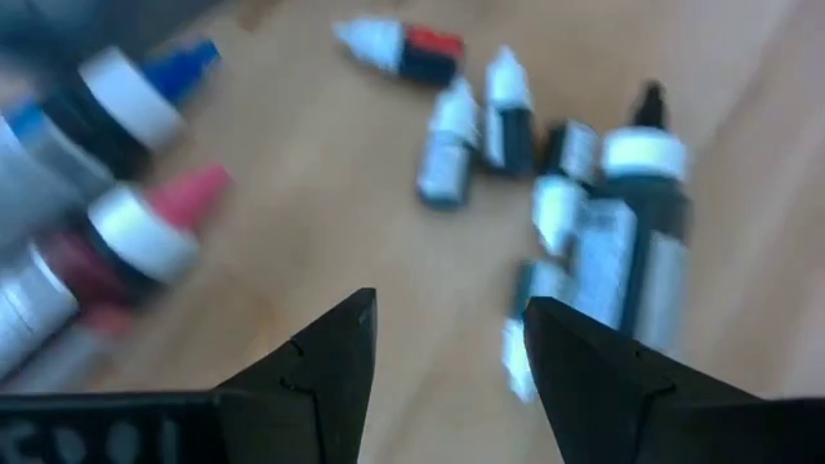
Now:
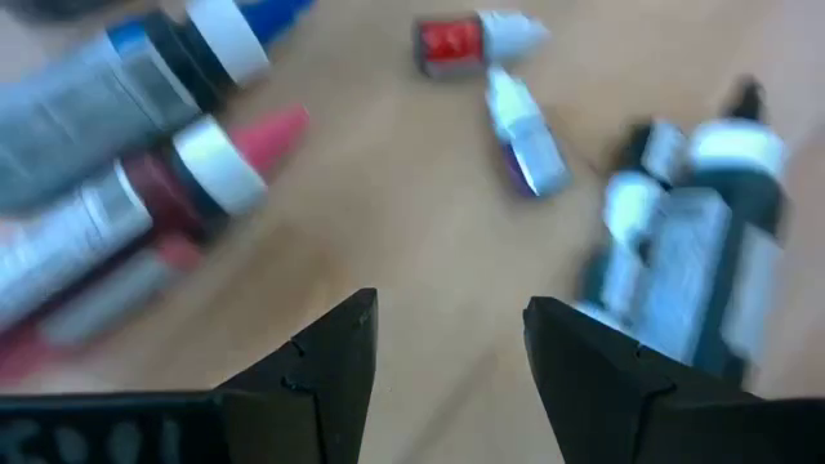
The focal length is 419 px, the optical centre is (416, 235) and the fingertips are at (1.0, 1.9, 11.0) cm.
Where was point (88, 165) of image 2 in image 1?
[4, 255]
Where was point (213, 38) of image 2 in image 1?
[116, 108]
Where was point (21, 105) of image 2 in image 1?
out of view
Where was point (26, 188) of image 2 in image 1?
out of view
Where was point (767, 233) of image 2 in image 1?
[673, 237]
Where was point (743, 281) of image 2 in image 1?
[652, 288]
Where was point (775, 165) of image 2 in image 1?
[678, 168]
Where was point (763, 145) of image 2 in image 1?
[666, 150]
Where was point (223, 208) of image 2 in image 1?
[150, 276]
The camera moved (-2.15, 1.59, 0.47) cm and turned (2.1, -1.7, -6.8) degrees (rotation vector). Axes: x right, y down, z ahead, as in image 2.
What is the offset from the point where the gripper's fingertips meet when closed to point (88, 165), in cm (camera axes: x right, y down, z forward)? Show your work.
In image 1: (4, 255)
Lens distortion: small
Corrected for the turn = (4, 255) rotated by (-2.1, 1.7, 6.8) degrees = (27, 223)
Disparity in x = 27 - 88 = -61 px
Pixels from centre = 27 - 416 = -389 px
Depth = (focal length · move right - pixels from centre · move ahead) / disparity = (419 · (-2.15) - (-389) · 0.47) / (-61) = (-900.85 - (-182.83)) / (-61) = -718.02 / (-61) = 11.8 cm
Right of the camera ≈ -9.4 cm
Down from the camera ≈ -2.0 cm
From the fingertips = (right, down, depth) - fingertips = (-9.4, -2.0, 11.8) - (1.0, 1.9, 11.0) = (-10.4, -3.9, 0.8) cm
Would the fingertips close on that exact spot? no
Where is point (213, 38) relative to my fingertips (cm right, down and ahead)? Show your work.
In image 1: (116, 108)
Lens distortion: small
Corrected for the turn = (116, 108) rotated by (-2.1, 1.7, 6.8) degrees = (153, 94)
Disparity in x = 153 - 213 = -60 px
Pixels from centre = 153 - 416 = -263 px
Depth = (focal length · move right - pixels from centre · move ahead) / disparity = (419 · (-2.15) - (-263) · 0.47) / (-60) = (-900.85 - (-123.61)) / (-60) = -777.24 / (-60) = 13.0 cm
Right of the camera = (x - centre x) · depth / focal length = (213 - 416) · 13.0 / 419 = -6.3 cm
Down from the camera = (y - centre y) · depth / focal length = (38 - 235) · 13.0 / 419 = -6.1 cm
From the fingertips = (right, down, depth) - fingertips = (-6.3, -6.1, 13.0) - (1.0, 1.9, 11.0) = (-7.3, -8.0, 2.0) cm
Would the fingertips close on that exact spot? no
